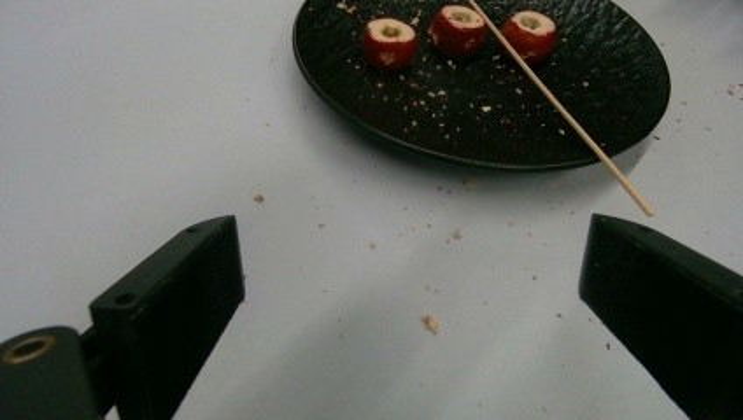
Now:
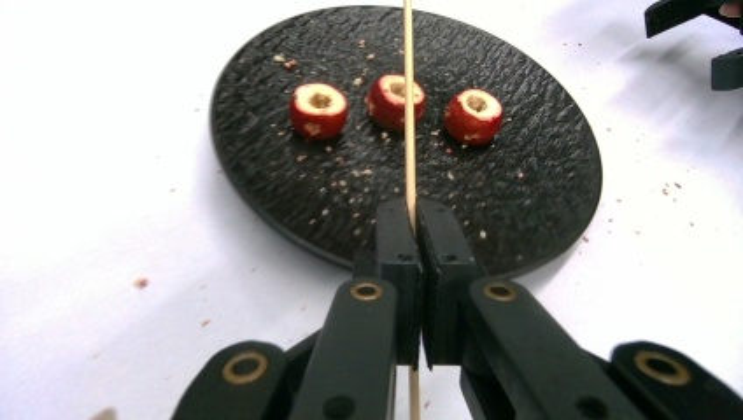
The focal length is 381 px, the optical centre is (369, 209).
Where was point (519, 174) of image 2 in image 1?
[584, 83]
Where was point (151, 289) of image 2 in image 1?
[268, 203]
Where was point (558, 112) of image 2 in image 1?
[613, 27]
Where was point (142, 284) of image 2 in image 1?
[260, 199]
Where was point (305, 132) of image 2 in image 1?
[381, 62]
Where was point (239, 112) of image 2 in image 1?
[318, 51]
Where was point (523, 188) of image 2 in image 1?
[590, 94]
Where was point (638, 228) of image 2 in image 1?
[708, 125]
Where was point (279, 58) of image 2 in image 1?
[341, 5]
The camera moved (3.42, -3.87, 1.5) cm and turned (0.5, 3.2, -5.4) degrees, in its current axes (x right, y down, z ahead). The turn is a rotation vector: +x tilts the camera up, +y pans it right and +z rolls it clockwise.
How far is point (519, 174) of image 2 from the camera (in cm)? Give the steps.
Match in image 1: (584, 83)
Lens distortion: small
Without the rotation = (584, 83) rotated by (-0.5, -3.2, 5.4) degrees = (567, 109)
Parallax in y = 109 - 174 = -65 px
Pixels from centre = 109 - 209 = -100 px
Depth = (focal length * move down - pixels from centre * move ahead) / parallax = (381 * (-3.87) - (-100) * 1.5) / (-65) = (-1474.47 - (-150)) / (-65) = -1324.47 / (-65) = 20.4 cm
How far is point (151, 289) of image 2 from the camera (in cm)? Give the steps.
Match in image 1: (268, 203)
Lens distortion: small
Without the rotation = (268, 203) rotated by (-0.5, -3.2, 5.4) degrees = (246, 196)
Parallax in x = 246 - 151 = 95 px
Pixels from centre = 246 - 369 = -123 px
Depth = (focal length * move right - pixels from centre * move ahead) / parallax = (381 * 3.42 - (-123) * 1.5) / 95 = (1303.02 - (-184.5)) / 95 = 1487.52 / 95 = 15.7 cm
